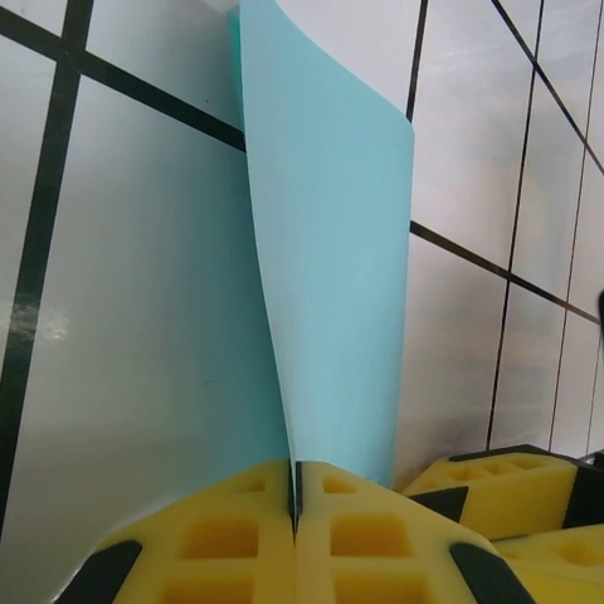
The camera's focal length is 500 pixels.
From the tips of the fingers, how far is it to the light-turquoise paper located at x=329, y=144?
The light-turquoise paper located at x=329, y=144 is 8.1 cm away.
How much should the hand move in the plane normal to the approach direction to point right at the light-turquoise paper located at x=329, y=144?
It's 0.8 cm to the right and 5.3 cm up.
